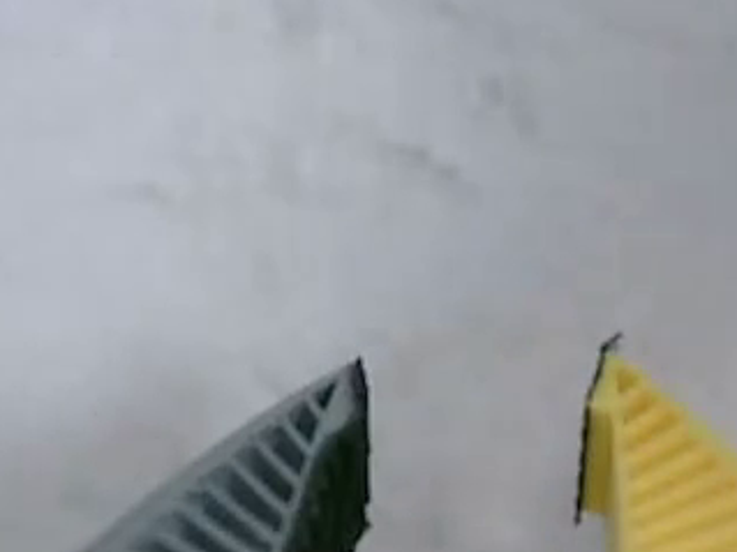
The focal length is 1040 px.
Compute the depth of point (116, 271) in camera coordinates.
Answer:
roughly 17.5 centimeters
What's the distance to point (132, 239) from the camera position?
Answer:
roughly 17.4 centimeters
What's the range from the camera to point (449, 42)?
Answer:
roughly 16.5 centimeters
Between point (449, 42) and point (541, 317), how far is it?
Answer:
roughly 4.7 centimeters
